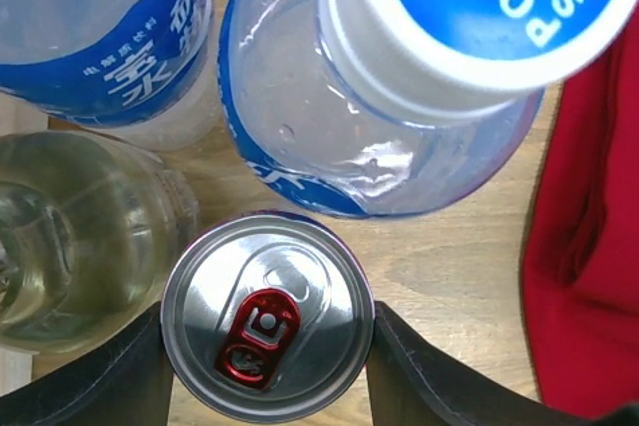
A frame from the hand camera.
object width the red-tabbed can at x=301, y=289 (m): 0.051
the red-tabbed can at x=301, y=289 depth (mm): 126
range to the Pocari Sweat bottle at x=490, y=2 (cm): 4.9
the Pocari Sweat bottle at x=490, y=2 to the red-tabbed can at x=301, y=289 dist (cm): 8.5
